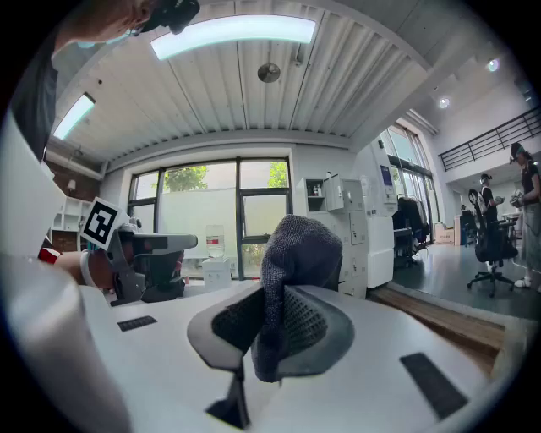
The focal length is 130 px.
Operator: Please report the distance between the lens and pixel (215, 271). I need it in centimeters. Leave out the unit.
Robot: 152.9
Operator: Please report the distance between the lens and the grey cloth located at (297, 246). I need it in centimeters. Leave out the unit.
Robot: 10.1
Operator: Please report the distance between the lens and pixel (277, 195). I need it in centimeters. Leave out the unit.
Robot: 240.6
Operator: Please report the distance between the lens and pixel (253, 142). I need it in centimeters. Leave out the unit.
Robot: 207.4
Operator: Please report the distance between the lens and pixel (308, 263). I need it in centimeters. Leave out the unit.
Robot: 10.1
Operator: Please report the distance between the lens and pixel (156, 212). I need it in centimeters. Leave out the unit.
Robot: 205.5
